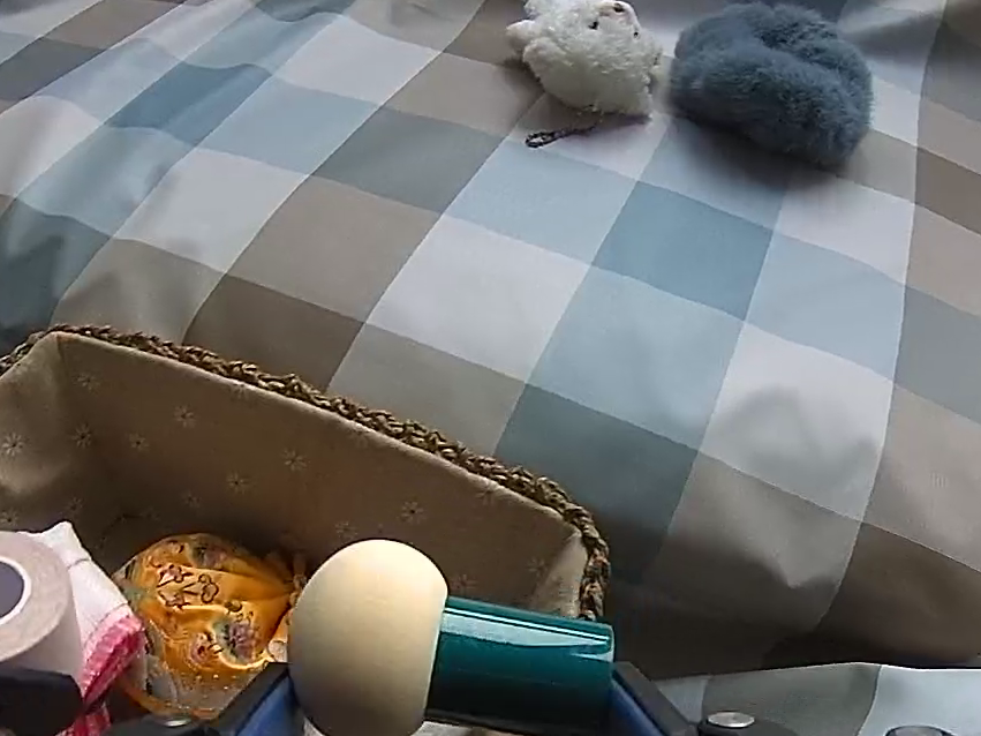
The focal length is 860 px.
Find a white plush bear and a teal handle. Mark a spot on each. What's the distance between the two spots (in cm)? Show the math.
White plush bear: pixel (588, 47), depth ≈ 34.7 cm
Teal handle: pixel (511, 671), depth ≈ 13.4 cm
Offset in the image plane ≈ 22.6 cm
Depth offset = 34.7 - 13.4 = 21.3 cm
Straight-line distance = √(offset in the image plane² + depth offset²) = √(22.6² + 21.3²) = 31.1 cm
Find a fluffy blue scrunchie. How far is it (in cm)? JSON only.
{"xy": [767, 73], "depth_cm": 32.9}
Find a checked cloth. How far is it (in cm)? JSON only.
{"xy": [979, 433], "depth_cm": 27.8}
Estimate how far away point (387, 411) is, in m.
0.290
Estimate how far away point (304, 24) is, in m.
0.413
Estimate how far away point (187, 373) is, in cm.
28.9
